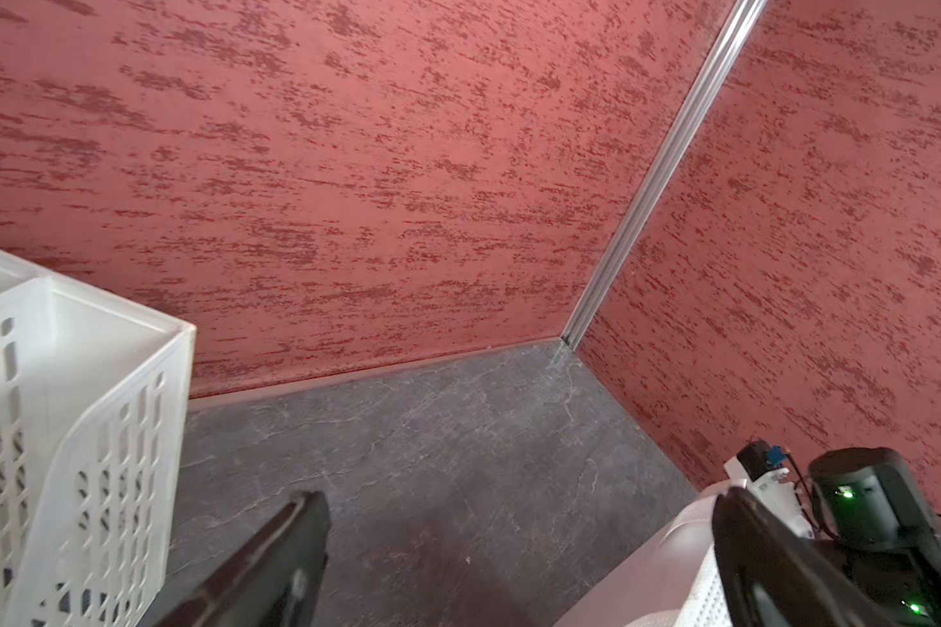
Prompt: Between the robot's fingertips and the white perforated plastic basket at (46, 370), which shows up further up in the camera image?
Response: the white perforated plastic basket at (46, 370)

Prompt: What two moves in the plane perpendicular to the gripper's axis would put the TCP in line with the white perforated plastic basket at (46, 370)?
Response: left by 11.2 inches, down by 3.2 inches

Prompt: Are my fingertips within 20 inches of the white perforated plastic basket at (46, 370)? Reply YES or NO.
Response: YES

